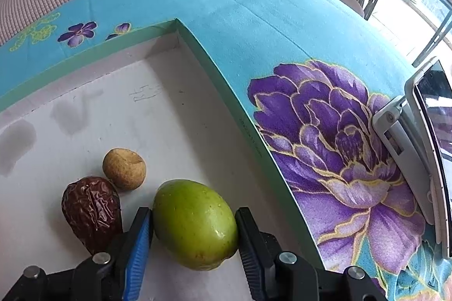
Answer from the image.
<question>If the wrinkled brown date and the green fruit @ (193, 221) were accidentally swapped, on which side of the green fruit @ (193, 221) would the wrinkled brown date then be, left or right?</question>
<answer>right</answer>
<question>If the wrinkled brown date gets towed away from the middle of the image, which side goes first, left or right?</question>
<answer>left</answer>
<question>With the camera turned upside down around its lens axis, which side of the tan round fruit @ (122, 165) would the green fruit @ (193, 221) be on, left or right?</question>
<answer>left</answer>
